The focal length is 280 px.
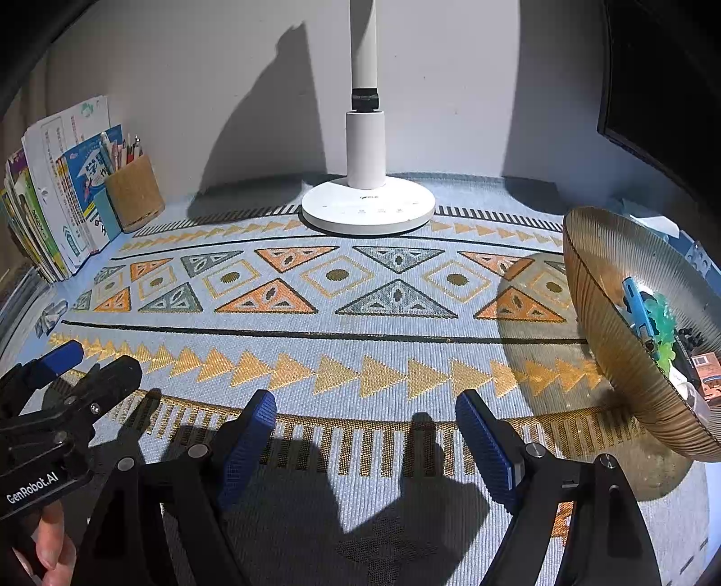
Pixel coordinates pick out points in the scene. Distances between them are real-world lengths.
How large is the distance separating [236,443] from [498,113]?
0.457m

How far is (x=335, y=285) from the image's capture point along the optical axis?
21.9 cm

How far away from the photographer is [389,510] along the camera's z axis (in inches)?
4.22

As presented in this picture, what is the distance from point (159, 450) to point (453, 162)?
0.467 m

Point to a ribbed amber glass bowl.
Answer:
(631, 343)

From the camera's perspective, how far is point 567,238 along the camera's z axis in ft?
0.455

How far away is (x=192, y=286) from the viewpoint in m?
0.227

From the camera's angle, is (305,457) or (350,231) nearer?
(305,457)

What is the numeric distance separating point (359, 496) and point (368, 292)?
14.3 centimetres

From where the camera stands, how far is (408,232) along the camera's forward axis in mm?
276

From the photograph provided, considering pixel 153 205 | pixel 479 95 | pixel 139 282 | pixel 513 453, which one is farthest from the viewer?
pixel 153 205

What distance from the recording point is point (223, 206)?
0.356 metres

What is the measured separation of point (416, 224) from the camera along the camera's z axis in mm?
270

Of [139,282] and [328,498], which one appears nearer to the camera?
[328,498]

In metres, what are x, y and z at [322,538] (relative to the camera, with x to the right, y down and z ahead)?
(-0.019, 0.100, 0.097)

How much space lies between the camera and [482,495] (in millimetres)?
108

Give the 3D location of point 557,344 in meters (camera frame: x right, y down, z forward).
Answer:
(0.144, 0.018, 0.170)

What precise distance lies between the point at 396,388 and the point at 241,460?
100 millimetres

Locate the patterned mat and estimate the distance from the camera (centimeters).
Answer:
(361, 316), 19.5 centimeters
